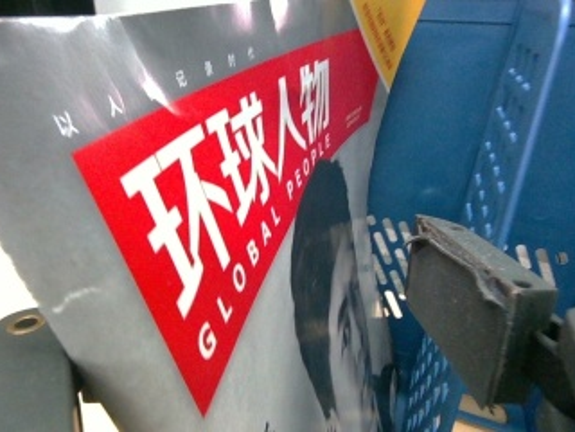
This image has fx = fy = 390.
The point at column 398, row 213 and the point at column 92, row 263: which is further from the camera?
point at column 398, row 213
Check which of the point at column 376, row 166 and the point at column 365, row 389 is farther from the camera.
point at column 376, row 166
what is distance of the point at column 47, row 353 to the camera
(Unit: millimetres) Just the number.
56
